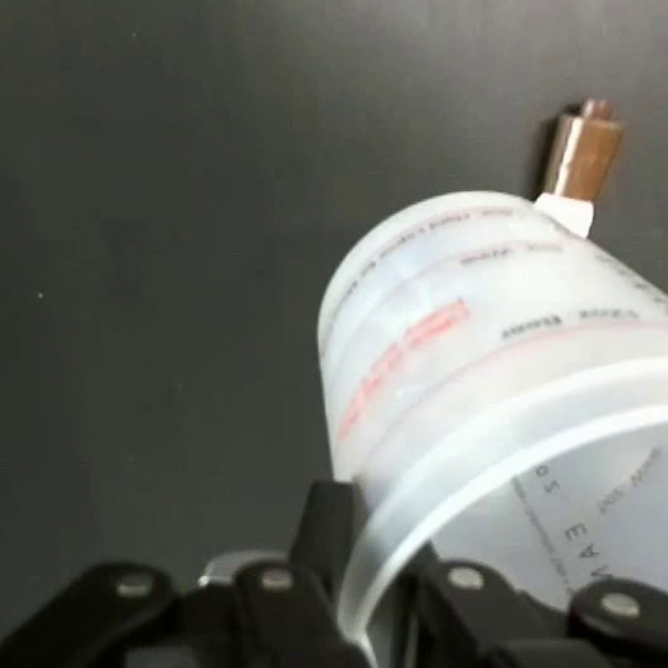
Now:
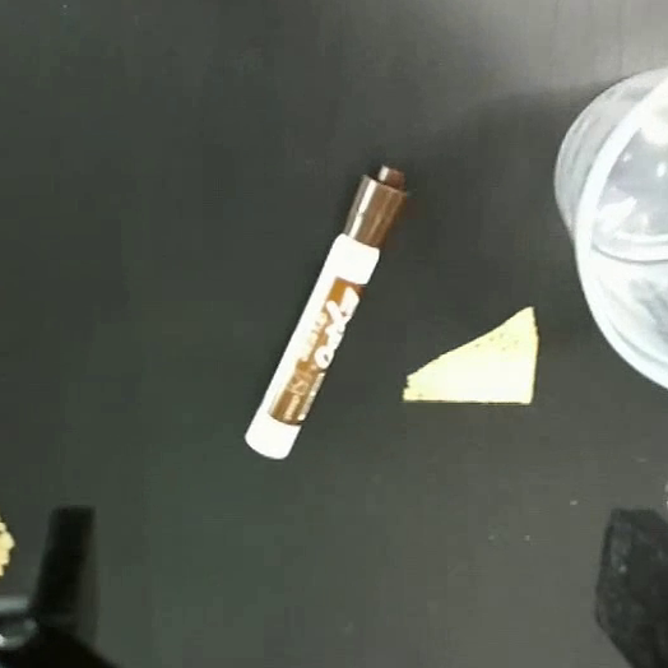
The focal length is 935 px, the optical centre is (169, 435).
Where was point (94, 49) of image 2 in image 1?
[194, 38]
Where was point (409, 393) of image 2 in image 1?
hidden
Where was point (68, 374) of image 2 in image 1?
[208, 441]
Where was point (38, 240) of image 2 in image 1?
[152, 286]
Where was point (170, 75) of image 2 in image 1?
[292, 53]
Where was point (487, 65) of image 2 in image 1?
out of view
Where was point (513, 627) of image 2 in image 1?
out of view
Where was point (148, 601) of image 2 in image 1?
out of view
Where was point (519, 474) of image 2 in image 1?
out of view
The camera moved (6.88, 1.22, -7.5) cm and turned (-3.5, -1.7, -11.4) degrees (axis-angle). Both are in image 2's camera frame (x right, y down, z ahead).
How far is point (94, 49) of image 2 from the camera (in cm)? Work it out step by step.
Match in image 1: (194, 38)
Lens distortion: small
Corrected for the turn = (194, 38) rotated by (3.5, 1.7, 11.4) degrees = (309, -16)
Shift in x = 309 - 94 = 215 px
Pixels from centre = 309 - 169 = 140 px
Depth = (focal length * move right - pixels from centre * move ahead) / shift = (935 * 6.88 - 140 * (-7.5)) / 215 = (6432.8 - (-1050)) / 215 = 7482.8 / 215 = 34.8 cm
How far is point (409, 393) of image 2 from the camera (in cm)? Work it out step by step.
Match in image 1: hidden, so can't triangulate
Depth ~ 38.1 cm
